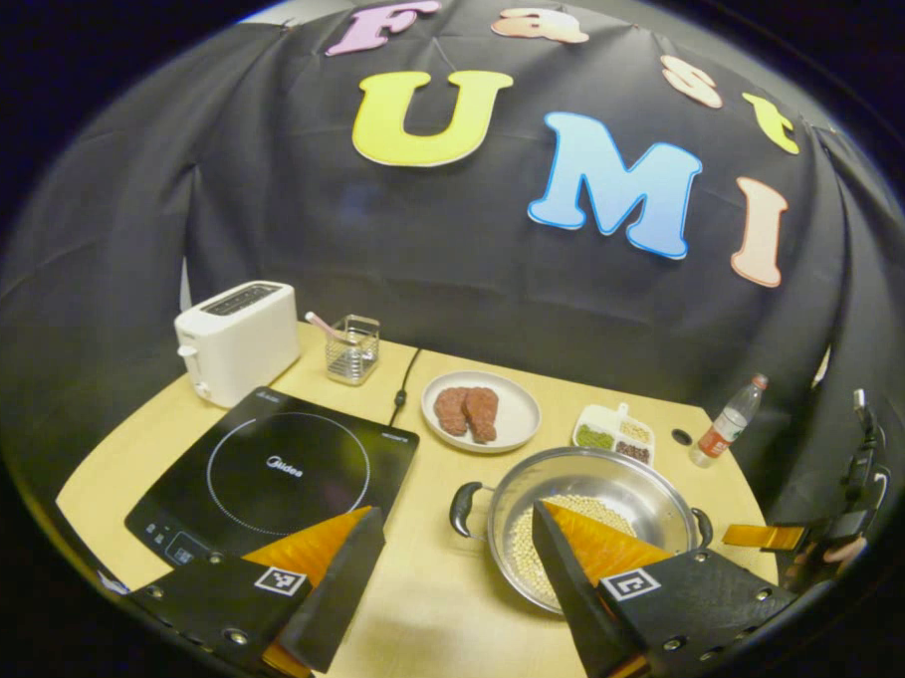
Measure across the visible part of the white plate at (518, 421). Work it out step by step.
True size ≈ 22.3 cm
Opposite edges: (422, 412), (540, 412)
Size in the image = 540 − 422 = 118 px
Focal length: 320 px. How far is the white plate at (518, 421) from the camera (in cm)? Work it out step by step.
Distance = focal length × true size / size in the image = 320 × 22.3 / 118 = 60.5 cm
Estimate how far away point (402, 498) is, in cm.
38.3
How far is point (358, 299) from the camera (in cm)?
76.2
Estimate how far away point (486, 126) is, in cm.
49.7
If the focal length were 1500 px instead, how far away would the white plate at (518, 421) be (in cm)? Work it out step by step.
Distance = focal length × true size / size in the image = 1500 × 22.3 / 118 = 283.5 cm
